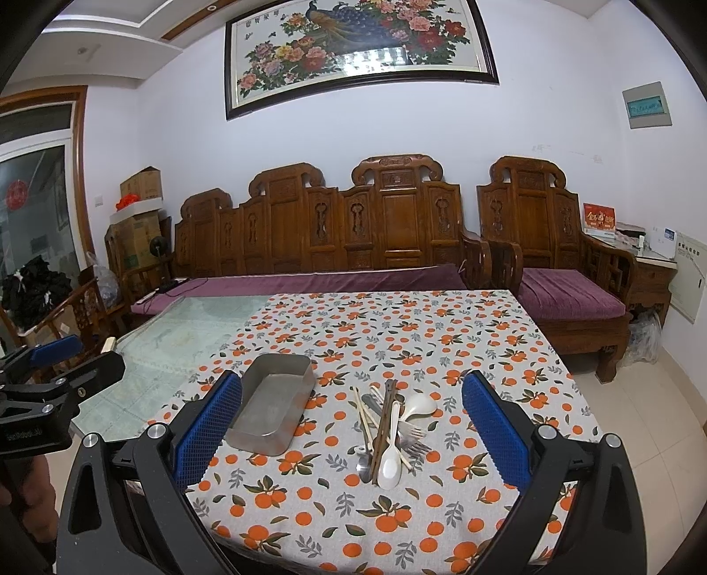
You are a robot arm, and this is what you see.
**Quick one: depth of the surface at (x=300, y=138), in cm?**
It's 147.4cm away.

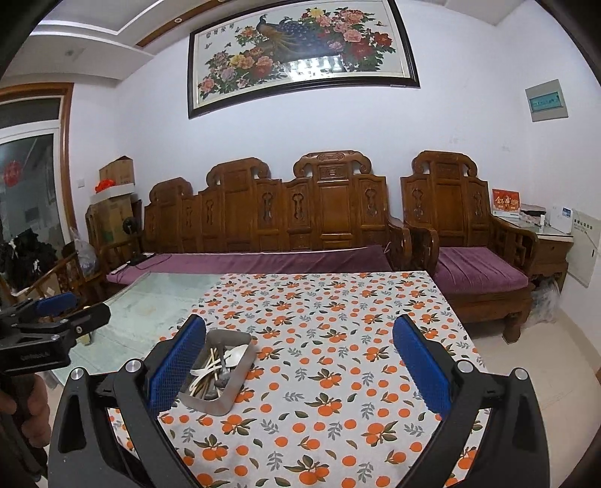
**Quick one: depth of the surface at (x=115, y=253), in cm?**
It's 153.2cm away.

